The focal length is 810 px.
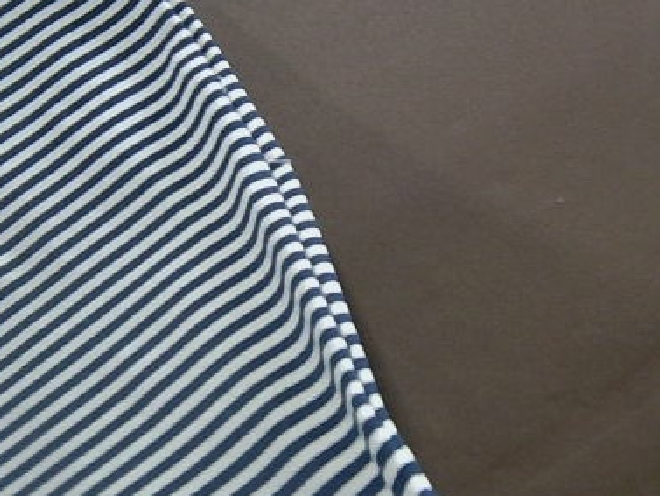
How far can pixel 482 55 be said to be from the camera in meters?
0.24

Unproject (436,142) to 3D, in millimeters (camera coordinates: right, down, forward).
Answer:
(33, -32, 245)

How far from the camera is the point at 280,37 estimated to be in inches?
10.14

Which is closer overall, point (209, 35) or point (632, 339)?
point (632, 339)

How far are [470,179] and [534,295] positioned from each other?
0.129 ft

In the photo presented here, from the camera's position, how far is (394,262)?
244mm

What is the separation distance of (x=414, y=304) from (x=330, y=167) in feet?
0.16

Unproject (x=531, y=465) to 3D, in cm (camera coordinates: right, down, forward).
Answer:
(5.7, 6.1, 23.1)

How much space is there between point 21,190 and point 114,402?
7.5cm

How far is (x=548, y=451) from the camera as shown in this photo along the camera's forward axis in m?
0.23

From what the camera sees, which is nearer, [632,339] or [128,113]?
[632,339]

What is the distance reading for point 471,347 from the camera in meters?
0.24

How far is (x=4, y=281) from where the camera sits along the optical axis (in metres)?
0.25

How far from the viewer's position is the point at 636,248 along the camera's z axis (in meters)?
0.23

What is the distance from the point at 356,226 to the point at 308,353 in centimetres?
4.7

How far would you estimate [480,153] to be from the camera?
0.24 meters

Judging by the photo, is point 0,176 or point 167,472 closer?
point 167,472

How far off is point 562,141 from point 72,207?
15.1 centimetres

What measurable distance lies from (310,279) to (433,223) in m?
0.04

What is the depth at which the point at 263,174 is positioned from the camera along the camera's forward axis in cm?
23.4

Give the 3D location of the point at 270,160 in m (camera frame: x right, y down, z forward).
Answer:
(-0.017, -0.026, 0.237)
